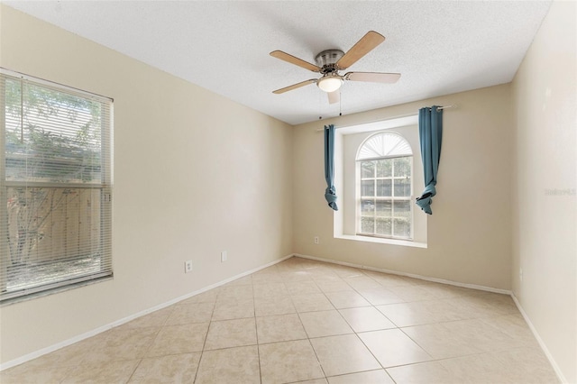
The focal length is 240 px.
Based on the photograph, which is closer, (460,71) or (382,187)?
(460,71)

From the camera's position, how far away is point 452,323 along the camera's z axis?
2.27 metres

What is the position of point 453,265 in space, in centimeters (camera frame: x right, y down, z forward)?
(222, 99, 325)

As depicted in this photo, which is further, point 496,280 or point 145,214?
point 496,280

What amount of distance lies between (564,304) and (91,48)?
13.5 feet

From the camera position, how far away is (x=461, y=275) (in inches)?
125

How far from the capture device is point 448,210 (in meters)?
3.29

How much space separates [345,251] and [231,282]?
1.98 m

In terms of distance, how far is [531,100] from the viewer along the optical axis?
2184 millimetres

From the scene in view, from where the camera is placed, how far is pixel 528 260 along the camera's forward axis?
7.52 feet

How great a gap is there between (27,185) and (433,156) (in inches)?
168

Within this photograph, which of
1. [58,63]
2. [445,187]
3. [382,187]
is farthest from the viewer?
[382,187]

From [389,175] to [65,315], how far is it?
14.4 feet

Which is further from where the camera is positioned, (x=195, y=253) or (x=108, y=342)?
(x=195, y=253)

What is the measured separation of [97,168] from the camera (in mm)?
2199

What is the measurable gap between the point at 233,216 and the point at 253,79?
73.1 inches

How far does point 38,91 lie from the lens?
6.15 feet

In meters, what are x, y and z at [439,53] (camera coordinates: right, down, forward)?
(1.46, -1.33, 2.32)

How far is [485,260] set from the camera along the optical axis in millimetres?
3035

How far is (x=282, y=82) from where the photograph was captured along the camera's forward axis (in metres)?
2.90

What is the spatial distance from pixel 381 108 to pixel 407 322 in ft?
9.79

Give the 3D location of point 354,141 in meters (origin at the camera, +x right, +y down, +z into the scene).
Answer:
(1.23, -0.93, 4.49)

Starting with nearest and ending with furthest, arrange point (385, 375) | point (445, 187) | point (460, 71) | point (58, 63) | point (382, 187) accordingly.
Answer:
point (385, 375) < point (58, 63) < point (460, 71) < point (445, 187) < point (382, 187)
